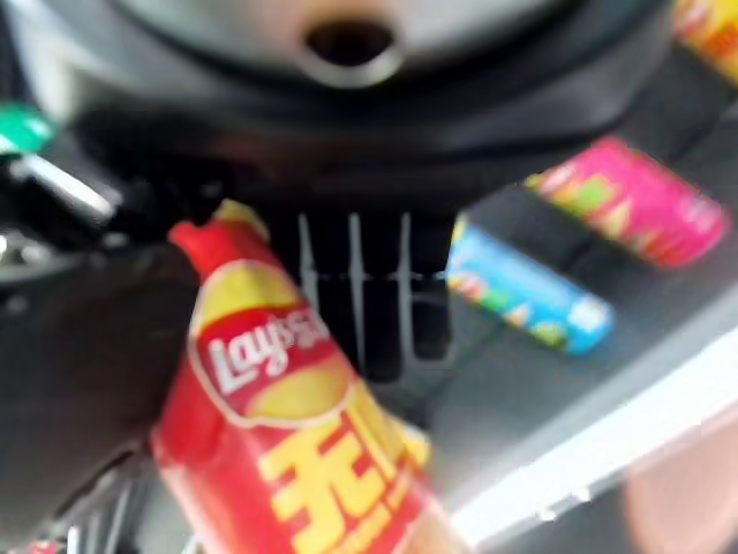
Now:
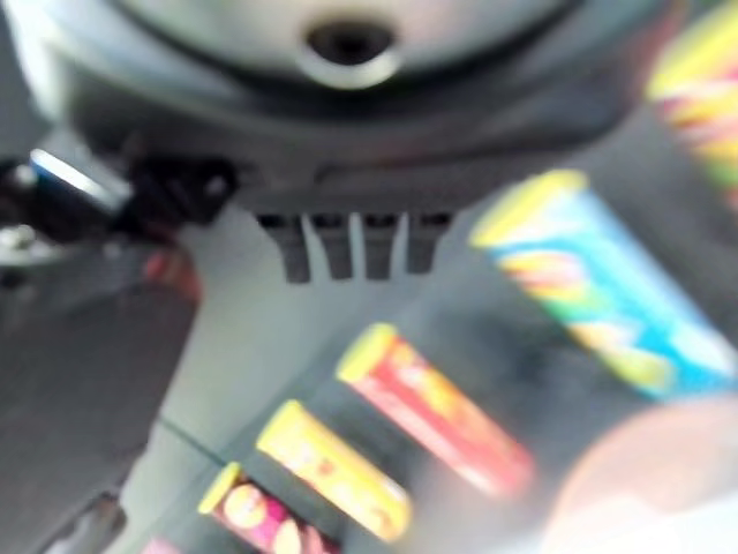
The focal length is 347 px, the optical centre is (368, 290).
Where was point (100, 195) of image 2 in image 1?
moved
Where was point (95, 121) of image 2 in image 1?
on the gripper
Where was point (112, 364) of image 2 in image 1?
on the gripper
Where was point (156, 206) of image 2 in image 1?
on the gripper
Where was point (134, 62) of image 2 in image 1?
on the gripper
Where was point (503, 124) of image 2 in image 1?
on the gripper
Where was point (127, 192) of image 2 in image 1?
on the gripper
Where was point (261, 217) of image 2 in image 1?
on the gripper
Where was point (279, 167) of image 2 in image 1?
on the gripper
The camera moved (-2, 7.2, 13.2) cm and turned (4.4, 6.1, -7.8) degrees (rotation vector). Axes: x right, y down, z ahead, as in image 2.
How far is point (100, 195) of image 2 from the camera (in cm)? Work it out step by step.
In image 1: it moved, so can't triangulate
Depth by eye ≈ 6.9 cm
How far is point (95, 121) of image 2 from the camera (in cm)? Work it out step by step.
In image 1: it moves with the camera, so can't triangulate
Depth by eye ≈ 5.0 cm
